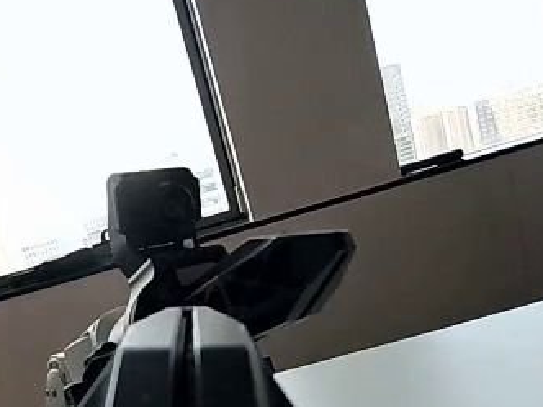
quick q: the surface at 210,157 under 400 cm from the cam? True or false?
True
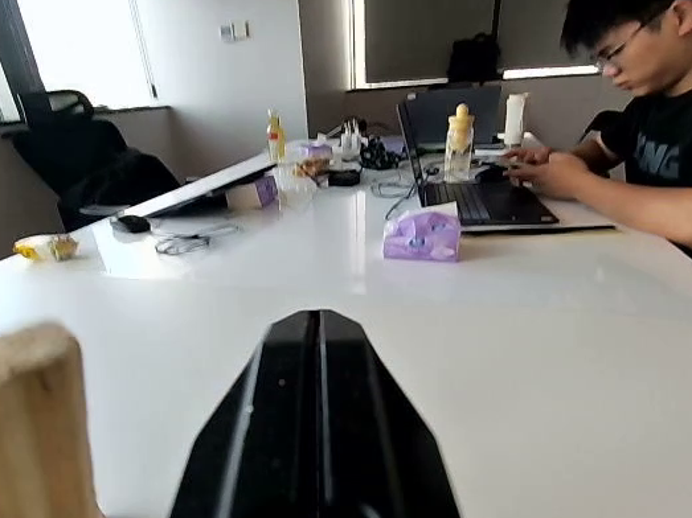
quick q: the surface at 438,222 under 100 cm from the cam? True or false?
True
